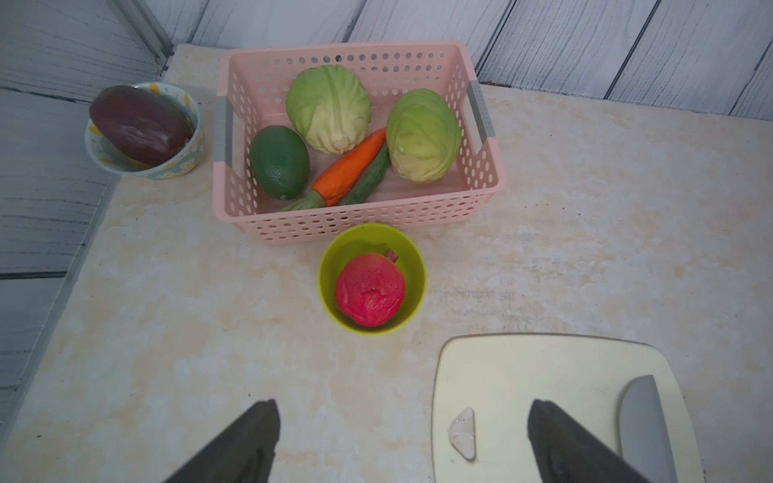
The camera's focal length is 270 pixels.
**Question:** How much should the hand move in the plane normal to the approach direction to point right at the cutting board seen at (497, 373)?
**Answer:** The sideways and vertical offset from the gripper's axis to the cutting board seen at (497, 373) is 115 millimeters to the right and 159 millimeters down.

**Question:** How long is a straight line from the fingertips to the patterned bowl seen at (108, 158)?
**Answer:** I'd put it at 398 millimeters.

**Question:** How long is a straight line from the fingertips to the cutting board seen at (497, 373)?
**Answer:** I'd put it at 245 millimeters.

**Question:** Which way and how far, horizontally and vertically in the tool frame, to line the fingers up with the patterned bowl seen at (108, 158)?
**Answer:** It's 311 millimeters to the left and 40 millimeters up.

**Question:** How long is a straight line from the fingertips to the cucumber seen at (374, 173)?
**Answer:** I'd put it at 287 millimeters.

